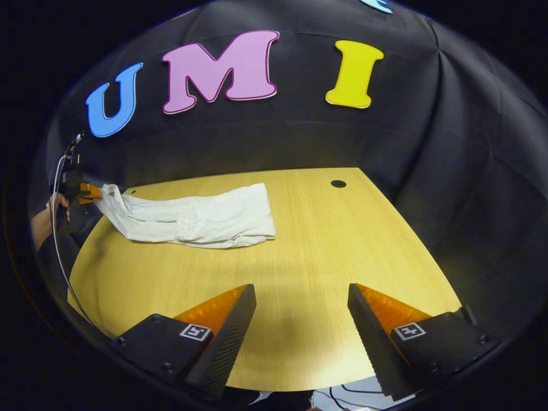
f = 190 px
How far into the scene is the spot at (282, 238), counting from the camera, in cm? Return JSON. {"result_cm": 42.3}
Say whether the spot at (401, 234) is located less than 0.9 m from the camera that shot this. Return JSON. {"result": true}
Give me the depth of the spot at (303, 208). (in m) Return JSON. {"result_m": 0.514}
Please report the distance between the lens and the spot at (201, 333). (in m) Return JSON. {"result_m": 0.066}
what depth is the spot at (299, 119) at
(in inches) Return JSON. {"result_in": 20.9}
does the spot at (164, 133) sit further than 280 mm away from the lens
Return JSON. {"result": true}
